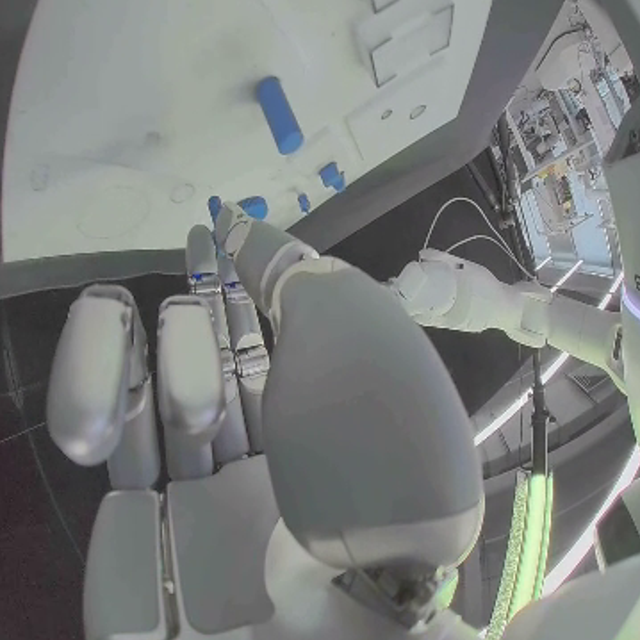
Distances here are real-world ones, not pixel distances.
Prompt: The point at (x=172, y=100) and the point at (x=184, y=223): distance?
Response: approx. 0.15 metres

Prompt: Check: the point at (x=225, y=86) nearer than 0.061 metres to camera? Answer yes or no.
Response: no

Prompt: Camera distance of the point at (x=311, y=186)?
Response: approx. 0.31 metres

Prompt: how far away is the point at (x=280, y=141) from the camera in this shot
Response: approx. 0.12 metres

Prompt: Which object, the point at (x=172, y=100) or the point at (x=352, y=202), has more distance to the camera?
Response: the point at (x=352, y=202)

